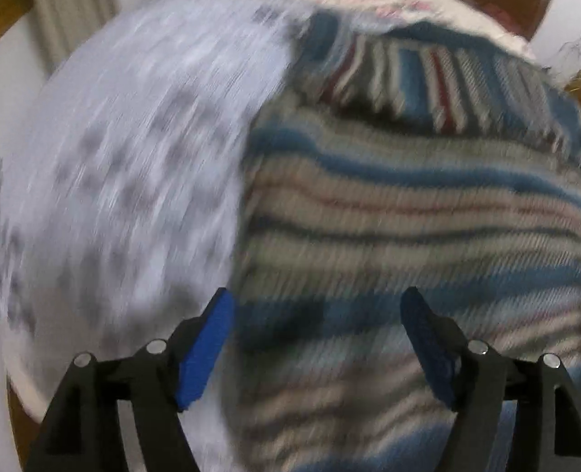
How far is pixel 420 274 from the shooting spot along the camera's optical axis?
5.37 inches

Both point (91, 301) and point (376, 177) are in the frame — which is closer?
point (91, 301)

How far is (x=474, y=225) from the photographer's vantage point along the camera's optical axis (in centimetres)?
14.7

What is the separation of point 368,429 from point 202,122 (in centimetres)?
18.4

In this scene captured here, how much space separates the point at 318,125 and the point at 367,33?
0.611ft

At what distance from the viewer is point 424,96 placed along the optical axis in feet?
0.645

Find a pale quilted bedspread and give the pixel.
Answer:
[125,161]

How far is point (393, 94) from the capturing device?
0.639 feet

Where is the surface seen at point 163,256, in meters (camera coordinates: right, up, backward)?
(-0.056, -0.010, -0.114)

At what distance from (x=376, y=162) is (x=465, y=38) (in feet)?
0.828

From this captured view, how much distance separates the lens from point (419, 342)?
8.1 centimetres

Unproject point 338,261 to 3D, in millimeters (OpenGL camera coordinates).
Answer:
(22, -12, -129)

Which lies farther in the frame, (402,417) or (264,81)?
(264,81)

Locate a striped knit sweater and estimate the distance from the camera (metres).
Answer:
(425, 215), 0.151 metres

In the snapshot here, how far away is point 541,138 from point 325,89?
8.15 inches

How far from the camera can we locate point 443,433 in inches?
3.94

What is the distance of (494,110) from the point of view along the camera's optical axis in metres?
0.180

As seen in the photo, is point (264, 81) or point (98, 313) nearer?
point (98, 313)

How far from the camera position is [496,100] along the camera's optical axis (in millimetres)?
185
